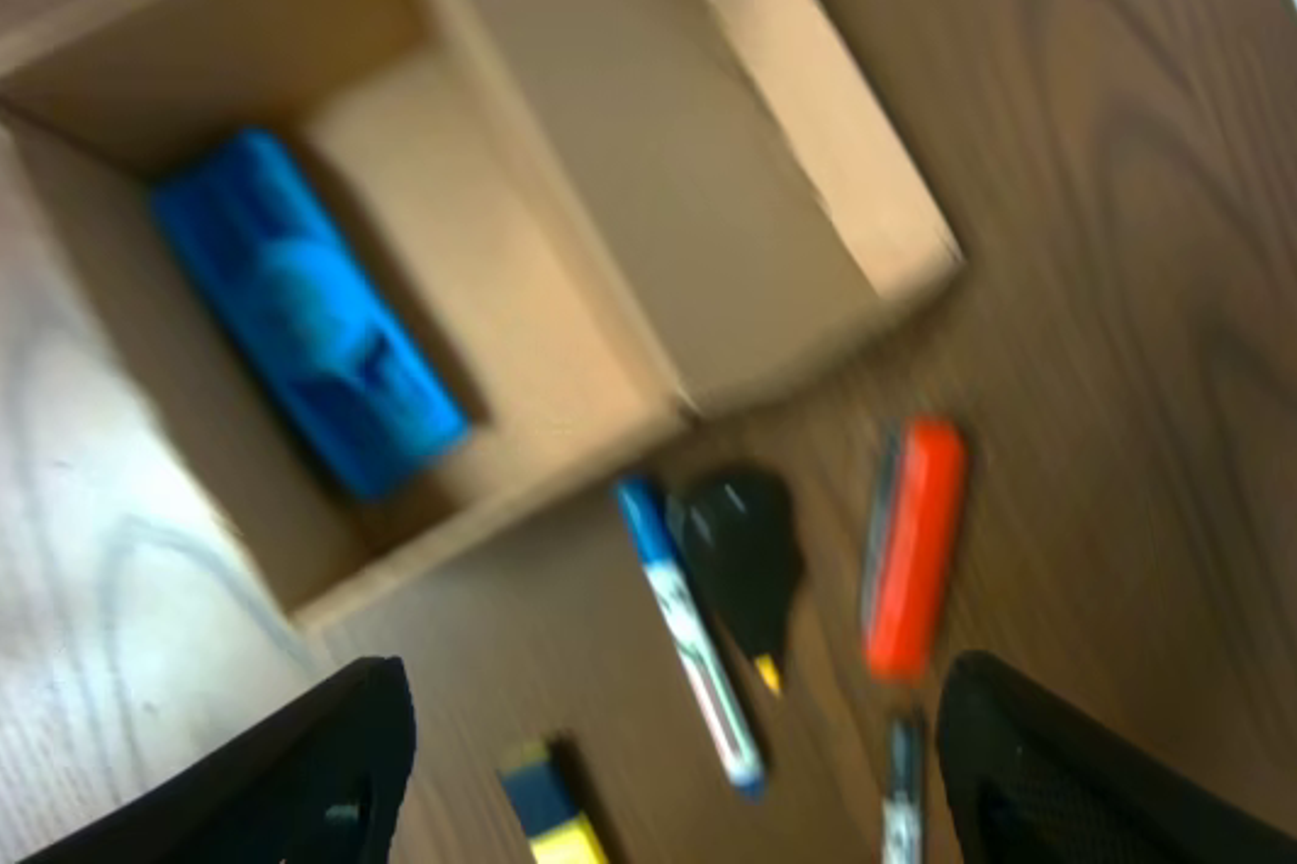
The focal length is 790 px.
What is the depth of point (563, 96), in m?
0.25
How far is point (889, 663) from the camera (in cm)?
32.0
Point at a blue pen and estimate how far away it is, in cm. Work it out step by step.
Position in the image: (641, 512)
Endpoints: (626, 479), (756, 797)
Apparent size = sqrt((756 - 626)**2 + (797 - 479)**2) = 344 px
Physical size ~ 14.9 cm
Distance = focal length * physical size / apparent size = 790 * 14.9 / 344 = 34.2 cm
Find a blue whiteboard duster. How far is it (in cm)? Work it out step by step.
Position in the image: (264, 251)
Endpoints: (202, 161), (412, 472)
Apparent size = sqrt((412 - 202)**2 + (472 - 161)**2) = 375 px
Physical size ~ 14.7 cm
Distance = focal length * physical size / apparent size = 790 * 14.7 / 375 = 31.0 cm
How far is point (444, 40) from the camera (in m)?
0.33
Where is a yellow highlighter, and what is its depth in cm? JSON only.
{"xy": [556, 823], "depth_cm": 31.8}
